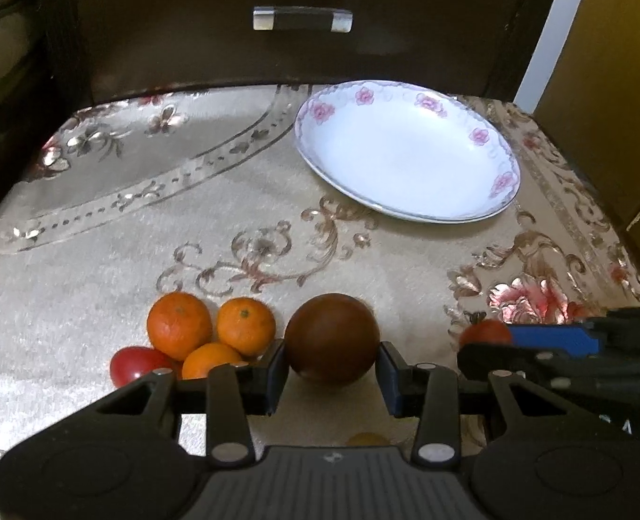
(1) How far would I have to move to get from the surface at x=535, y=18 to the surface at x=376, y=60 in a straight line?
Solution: About 19.9 cm.
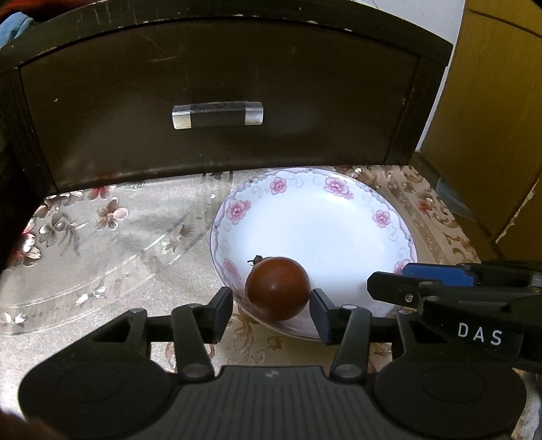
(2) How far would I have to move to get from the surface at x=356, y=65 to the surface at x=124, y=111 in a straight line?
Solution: About 24.7 cm.
